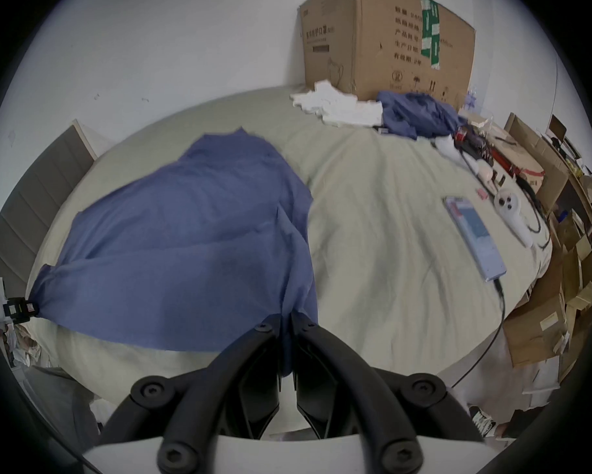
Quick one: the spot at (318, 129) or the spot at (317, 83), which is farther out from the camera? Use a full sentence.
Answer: For the spot at (317, 83) versus the spot at (318, 129), the deeper object is the spot at (317, 83).
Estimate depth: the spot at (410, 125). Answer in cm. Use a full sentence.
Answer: From the viewpoint of this photo, the spot at (410, 125) is 37.1 cm away.
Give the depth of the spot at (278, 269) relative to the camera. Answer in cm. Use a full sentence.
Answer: The depth of the spot at (278, 269) is 17.8 cm.
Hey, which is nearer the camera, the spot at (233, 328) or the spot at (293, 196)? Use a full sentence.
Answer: Comparing how far the spot at (233, 328) and the spot at (293, 196) are from the camera, the nearer is the spot at (233, 328).
